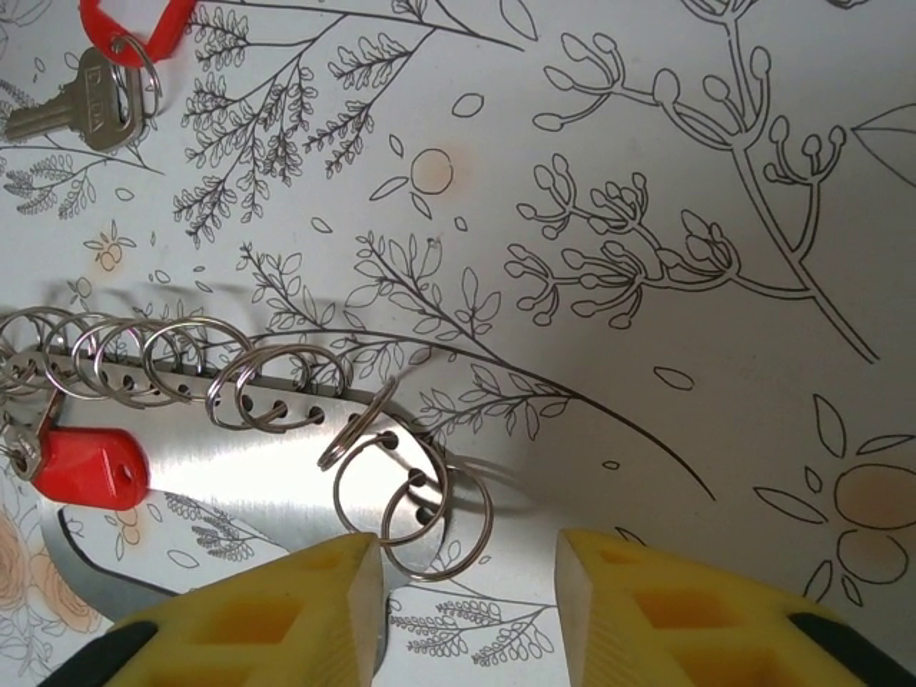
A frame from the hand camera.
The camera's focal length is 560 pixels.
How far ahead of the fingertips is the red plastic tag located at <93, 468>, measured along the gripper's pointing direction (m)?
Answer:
0.054
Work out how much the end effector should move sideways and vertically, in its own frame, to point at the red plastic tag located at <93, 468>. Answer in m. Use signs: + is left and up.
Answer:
(0.102, -0.024)
